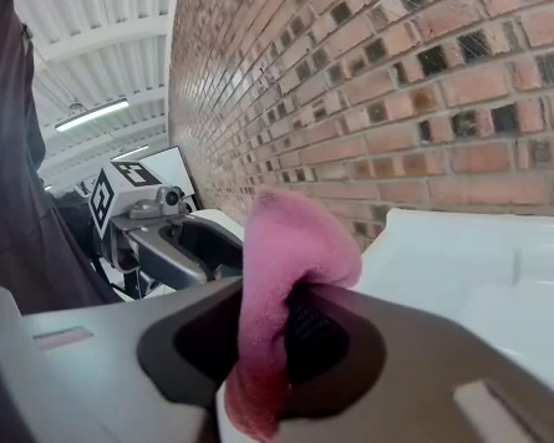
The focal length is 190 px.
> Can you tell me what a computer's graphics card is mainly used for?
A graphics card is mainly used to produce the images shown on a screen.
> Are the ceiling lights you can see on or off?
They are on
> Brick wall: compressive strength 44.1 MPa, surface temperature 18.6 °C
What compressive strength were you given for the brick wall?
The brick wall's compressive strength is 44.1 MPa.
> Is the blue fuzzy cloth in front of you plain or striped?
The cloth is pink, not blue
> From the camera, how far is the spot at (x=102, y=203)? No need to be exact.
0.16 m.
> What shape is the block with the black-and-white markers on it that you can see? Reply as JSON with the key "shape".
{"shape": "cube"}
